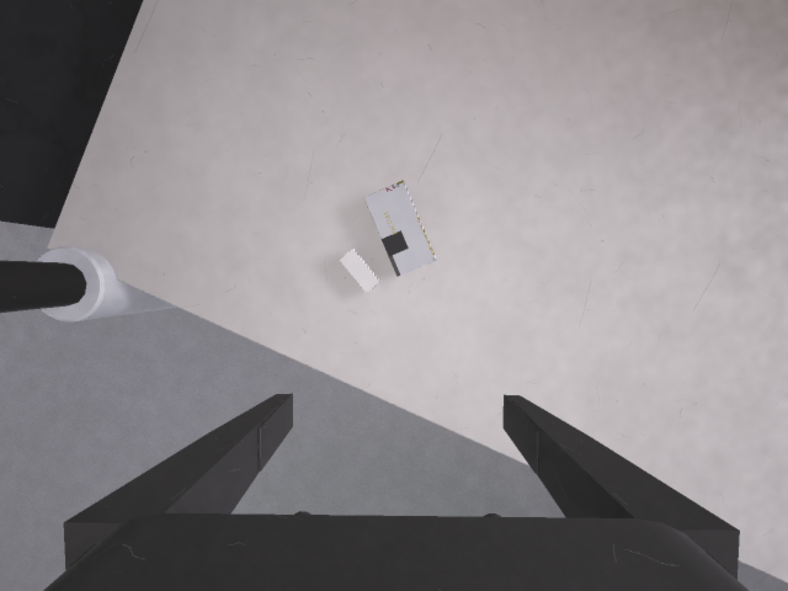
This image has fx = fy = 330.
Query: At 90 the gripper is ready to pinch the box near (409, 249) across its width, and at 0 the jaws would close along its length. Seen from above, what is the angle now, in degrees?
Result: 67 deg.
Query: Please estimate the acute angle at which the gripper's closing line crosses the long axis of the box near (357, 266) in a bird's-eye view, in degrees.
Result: 51 deg.
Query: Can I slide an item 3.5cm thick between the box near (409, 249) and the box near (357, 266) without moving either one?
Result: No.
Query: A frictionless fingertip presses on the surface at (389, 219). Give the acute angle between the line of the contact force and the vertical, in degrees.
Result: 0 deg.
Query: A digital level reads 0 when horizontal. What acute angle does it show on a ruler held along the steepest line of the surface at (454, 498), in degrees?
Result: 0 deg.
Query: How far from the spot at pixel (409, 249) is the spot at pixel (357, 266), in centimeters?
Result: 6.3cm.
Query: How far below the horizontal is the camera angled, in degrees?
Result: 87 deg.
